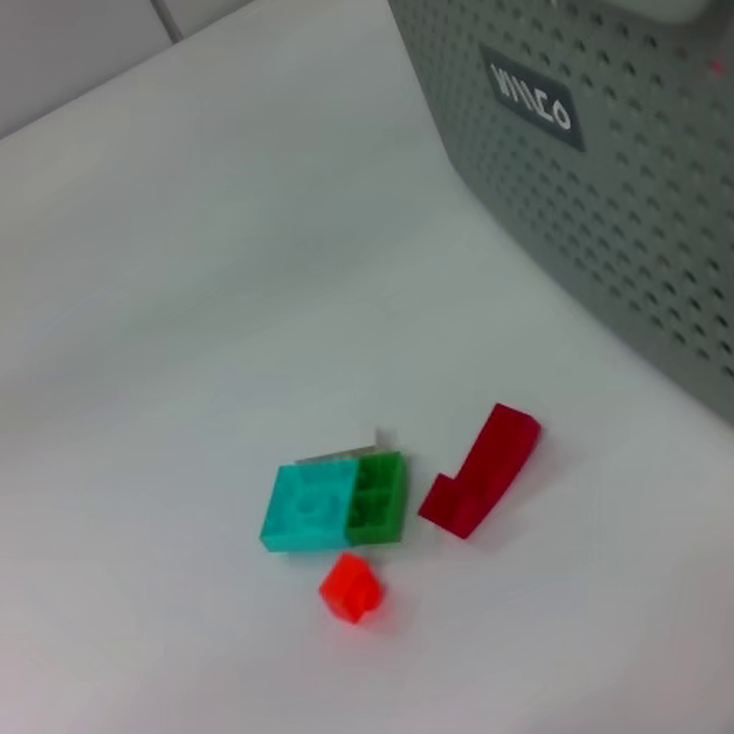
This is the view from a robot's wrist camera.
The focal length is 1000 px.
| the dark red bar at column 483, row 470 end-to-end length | 0.048 meters |
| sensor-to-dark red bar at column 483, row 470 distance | 0.329 meters |
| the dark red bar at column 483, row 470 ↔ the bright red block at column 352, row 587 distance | 0.057 meters |
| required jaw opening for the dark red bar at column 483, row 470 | 0.017 meters |
